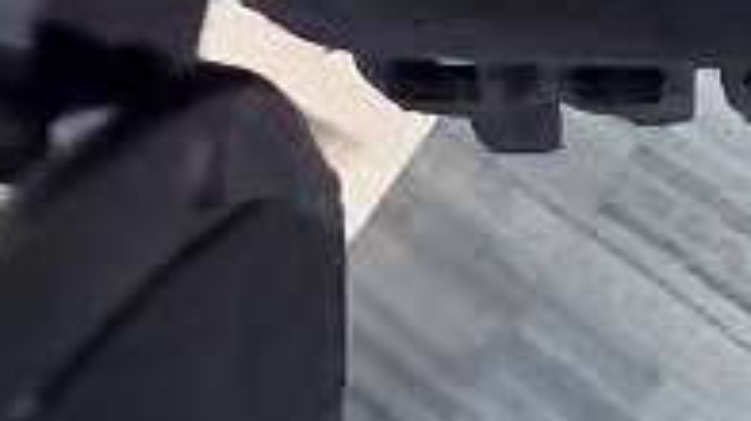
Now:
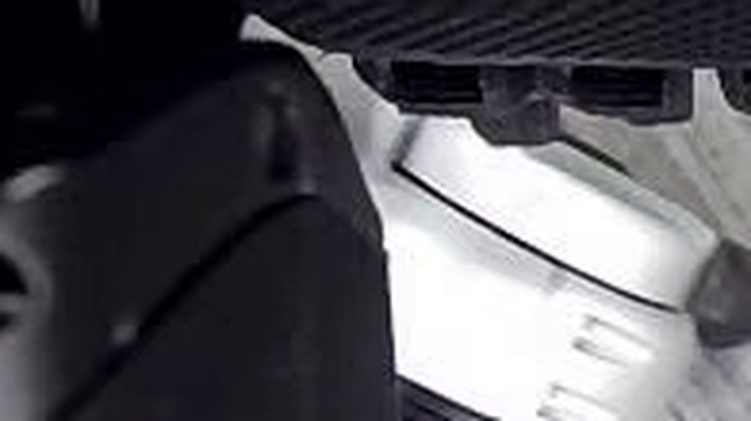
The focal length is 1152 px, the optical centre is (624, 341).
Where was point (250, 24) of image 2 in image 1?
on the gripper
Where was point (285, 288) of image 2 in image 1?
on the gripper
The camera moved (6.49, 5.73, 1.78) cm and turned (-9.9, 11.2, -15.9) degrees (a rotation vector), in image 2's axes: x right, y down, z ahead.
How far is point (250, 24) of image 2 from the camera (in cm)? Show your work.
Same point in image 1: it moves with the camera, so can't triangulate
Depth by eye ≈ 6.0 cm
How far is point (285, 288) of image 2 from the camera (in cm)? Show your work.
Same point in image 1: it moves with the camera, so can't triangulate
Depth by eye ≈ 6.1 cm
